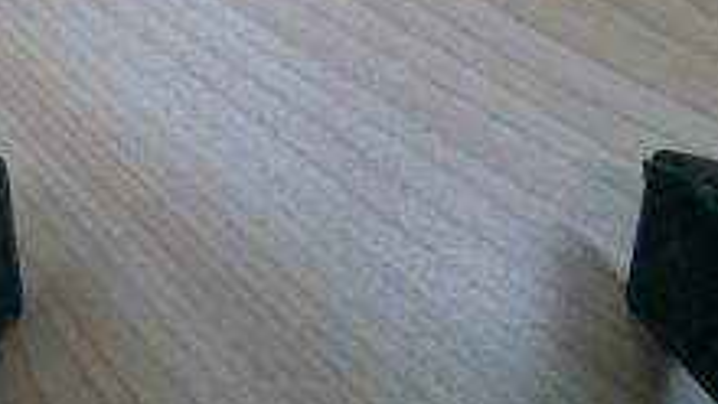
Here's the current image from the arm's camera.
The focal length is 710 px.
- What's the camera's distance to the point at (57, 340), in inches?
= 3.7
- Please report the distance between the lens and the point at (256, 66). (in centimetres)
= 11.5
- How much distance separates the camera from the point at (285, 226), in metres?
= 0.105
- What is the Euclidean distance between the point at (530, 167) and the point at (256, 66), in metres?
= 0.046
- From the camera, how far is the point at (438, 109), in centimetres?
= 11.6
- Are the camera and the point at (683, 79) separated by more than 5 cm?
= yes
